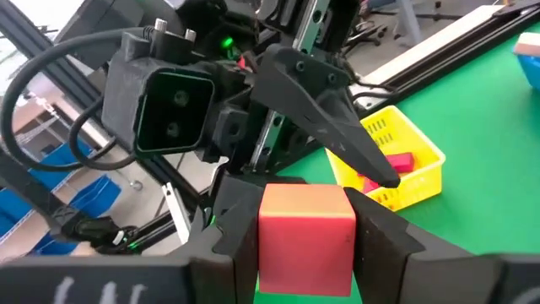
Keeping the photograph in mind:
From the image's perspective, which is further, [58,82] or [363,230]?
[58,82]

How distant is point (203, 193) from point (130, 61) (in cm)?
49.6

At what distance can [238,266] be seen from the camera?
0.213 feet

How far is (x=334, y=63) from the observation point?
173 millimetres

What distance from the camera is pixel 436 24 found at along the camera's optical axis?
2390 millimetres

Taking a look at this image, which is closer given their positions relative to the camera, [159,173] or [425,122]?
[425,122]

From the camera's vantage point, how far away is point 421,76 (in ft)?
1.527

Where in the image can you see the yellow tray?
[396,160]

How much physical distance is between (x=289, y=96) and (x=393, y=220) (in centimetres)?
8.5

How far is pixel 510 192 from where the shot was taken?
0.902 feet

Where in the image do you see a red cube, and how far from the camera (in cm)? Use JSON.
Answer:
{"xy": [305, 221], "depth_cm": 9.6}

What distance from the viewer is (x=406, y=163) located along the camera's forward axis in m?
0.348

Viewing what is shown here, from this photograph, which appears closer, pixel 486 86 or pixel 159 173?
pixel 486 86

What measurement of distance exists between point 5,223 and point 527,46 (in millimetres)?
2919

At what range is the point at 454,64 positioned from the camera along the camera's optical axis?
452 mm

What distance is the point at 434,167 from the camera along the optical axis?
278 mm

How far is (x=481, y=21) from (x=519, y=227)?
0.417 meters

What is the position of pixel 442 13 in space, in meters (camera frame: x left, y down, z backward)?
(-1.545, -1.261, -2.430)

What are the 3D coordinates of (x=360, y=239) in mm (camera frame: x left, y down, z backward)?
(-27, 25, -81)
